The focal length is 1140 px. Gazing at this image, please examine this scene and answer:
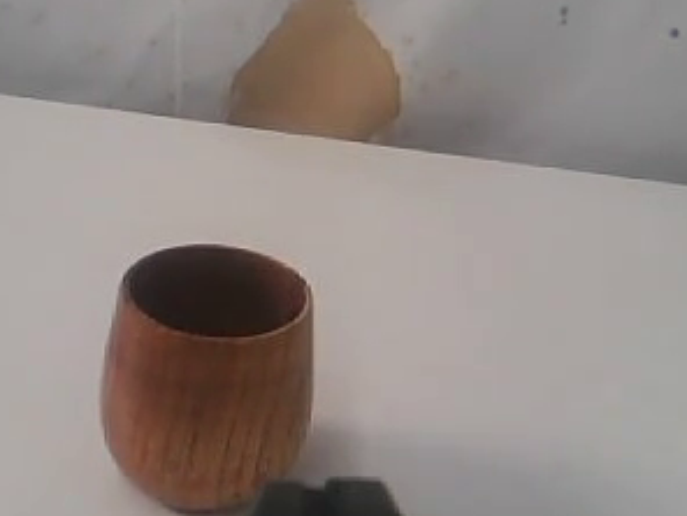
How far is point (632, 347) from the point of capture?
1.751 ft

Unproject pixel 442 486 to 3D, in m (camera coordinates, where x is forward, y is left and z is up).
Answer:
(0.415, -0.035, -0.082)

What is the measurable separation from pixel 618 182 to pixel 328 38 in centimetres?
20.4

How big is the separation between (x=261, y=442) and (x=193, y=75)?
403 mm

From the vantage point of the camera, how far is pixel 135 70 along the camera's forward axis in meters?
0.719

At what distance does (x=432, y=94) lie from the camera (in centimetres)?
72.6

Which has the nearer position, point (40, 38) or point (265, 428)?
point (265, 428)

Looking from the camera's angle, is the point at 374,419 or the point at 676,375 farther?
the point at 676,375

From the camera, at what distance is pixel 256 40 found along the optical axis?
27.95 inches

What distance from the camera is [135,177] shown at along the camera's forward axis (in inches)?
24.27

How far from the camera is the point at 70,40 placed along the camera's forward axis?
0.710 meters

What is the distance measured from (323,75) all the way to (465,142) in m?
0.102

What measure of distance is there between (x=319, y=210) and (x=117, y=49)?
193mm

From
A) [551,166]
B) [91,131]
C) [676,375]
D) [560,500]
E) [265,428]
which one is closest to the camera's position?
[265,428]

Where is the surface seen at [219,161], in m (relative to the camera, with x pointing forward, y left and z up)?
(0.655, 0.072, 0.056)

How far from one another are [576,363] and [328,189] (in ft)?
0.633

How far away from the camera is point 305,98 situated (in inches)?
28.63

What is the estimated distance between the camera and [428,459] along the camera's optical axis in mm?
428

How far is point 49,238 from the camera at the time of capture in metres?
0.538

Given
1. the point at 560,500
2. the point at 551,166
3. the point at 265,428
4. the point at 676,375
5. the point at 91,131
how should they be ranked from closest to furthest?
the point at 265,428 < the point at 560,500 < the point at 676,375 < the point at 91,131 < the point at 551,166

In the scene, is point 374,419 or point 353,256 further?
point 353,256

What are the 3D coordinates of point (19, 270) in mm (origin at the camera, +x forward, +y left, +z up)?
(506, 145, -6)

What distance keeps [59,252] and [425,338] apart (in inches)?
6.85
